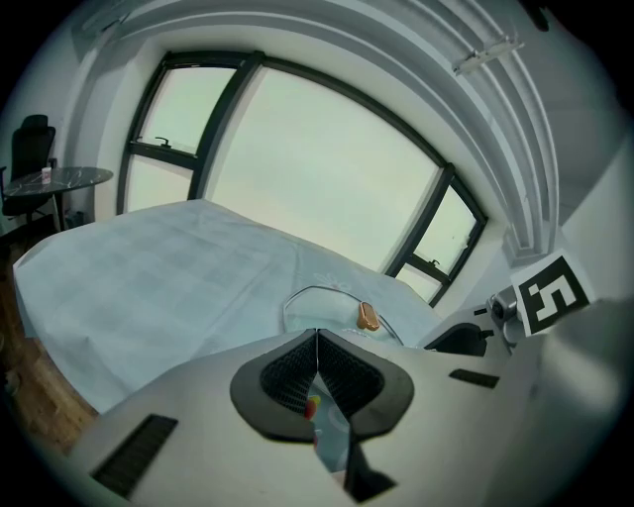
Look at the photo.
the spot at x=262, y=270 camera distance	364 mm.
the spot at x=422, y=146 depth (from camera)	863 mm.
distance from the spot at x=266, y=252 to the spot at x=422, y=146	1352 mm.
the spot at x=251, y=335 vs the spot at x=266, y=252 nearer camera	The spot at x=251, y=335.
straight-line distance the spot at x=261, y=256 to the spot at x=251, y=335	260 mm.
